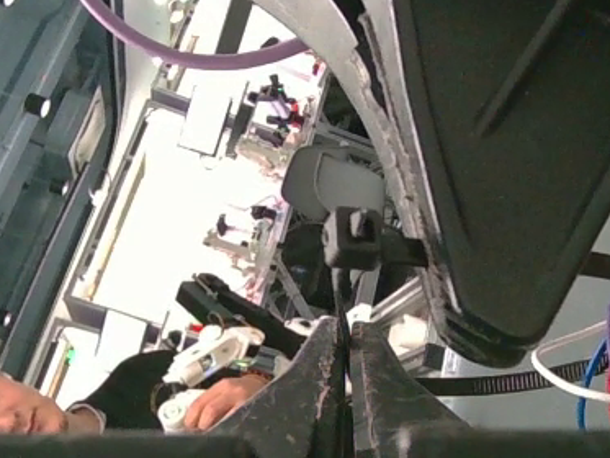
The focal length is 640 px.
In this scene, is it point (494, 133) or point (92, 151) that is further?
point (92, 151)

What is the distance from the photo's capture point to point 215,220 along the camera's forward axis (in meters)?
3.58

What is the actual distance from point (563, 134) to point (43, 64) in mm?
5130

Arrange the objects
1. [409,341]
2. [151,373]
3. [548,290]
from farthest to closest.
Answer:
[151,373]
[409,341]
[548,290]

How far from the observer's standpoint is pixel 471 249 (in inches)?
3.83

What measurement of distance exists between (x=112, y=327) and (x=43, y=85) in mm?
2251

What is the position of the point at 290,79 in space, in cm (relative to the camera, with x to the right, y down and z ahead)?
(-8.2, -88.9, 387.4)

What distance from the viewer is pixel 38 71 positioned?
4.72m

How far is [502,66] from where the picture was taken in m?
0.11

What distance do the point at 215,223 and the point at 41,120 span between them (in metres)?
2.01

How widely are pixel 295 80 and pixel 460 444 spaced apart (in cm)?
394.5

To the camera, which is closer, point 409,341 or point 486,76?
point 486,76

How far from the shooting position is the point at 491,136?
106mm

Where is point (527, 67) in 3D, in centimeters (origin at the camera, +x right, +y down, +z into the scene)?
(3.9, -2.9, 11.2)

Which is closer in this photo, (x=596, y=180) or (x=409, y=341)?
(x=596, y=180)

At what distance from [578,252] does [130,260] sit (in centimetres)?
358.3

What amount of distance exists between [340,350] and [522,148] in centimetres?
4.8

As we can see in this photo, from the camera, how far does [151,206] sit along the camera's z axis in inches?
142.82

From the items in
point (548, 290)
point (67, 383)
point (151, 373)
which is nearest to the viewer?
point (548, 290)

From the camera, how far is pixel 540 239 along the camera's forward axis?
0.321 ft

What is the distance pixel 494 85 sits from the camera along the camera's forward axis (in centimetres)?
11.0

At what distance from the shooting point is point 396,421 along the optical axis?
8.2 centimetres

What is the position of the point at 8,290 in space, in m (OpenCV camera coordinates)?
(-2.041, 0.427, 4.576)
